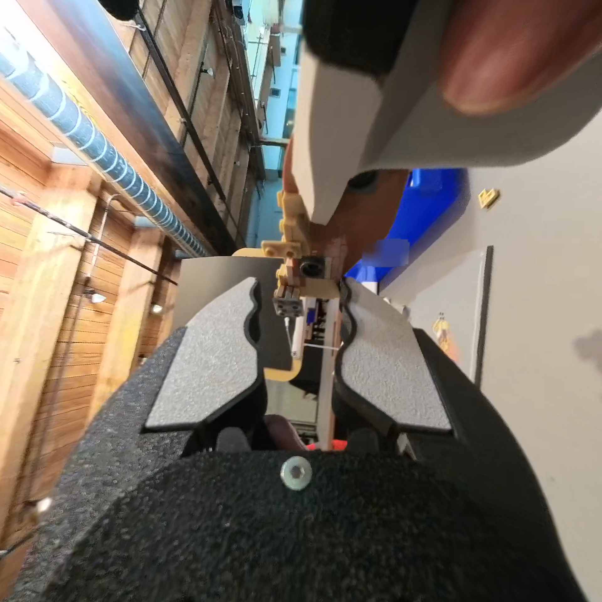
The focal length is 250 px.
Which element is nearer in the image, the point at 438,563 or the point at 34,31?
the point at 438,563

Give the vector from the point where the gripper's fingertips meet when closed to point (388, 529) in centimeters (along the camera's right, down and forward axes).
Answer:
(1.5, 4.9, -10.1)

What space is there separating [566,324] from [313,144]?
7.43 inches

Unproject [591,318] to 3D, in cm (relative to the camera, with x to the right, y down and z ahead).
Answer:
(15.9, 1.0, 13.8)

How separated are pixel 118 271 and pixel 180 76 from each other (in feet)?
10.74

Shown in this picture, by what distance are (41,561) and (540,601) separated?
0.253ft

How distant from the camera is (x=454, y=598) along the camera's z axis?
0.04 meters

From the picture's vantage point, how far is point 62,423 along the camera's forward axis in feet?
9.11

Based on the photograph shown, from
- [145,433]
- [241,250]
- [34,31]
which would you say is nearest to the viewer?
[145,433]

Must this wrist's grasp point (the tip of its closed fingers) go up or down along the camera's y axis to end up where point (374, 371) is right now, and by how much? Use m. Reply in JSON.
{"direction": "down", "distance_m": 0.032}

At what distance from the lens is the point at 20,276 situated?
2.15 m

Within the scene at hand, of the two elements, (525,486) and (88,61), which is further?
(88,61)

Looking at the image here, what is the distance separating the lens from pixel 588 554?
0.419ft

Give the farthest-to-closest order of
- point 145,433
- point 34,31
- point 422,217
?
point 34,31 > point 422,217 > point 145,433

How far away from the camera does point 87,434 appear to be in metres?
0.06

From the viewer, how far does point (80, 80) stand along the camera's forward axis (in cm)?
196.2

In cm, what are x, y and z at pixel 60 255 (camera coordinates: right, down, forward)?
(-209.4, -39.5, 220.4)

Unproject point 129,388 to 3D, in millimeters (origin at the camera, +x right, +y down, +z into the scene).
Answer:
(-47, 24, 69)

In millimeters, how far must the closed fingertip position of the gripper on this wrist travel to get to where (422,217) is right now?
247

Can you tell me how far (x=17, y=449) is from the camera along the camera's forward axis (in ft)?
6.56

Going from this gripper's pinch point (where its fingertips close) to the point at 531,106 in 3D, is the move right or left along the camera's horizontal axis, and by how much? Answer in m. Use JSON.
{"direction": "right", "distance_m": 0.046}

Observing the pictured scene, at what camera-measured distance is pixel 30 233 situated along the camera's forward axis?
7.329 ft

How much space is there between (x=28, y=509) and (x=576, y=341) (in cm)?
420.1

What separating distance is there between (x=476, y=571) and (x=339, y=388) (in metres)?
0.04

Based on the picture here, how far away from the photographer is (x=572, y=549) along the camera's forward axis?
0.442ft

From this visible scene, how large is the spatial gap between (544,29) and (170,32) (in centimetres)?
578.6

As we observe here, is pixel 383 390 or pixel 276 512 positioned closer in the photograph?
pixel 276 512
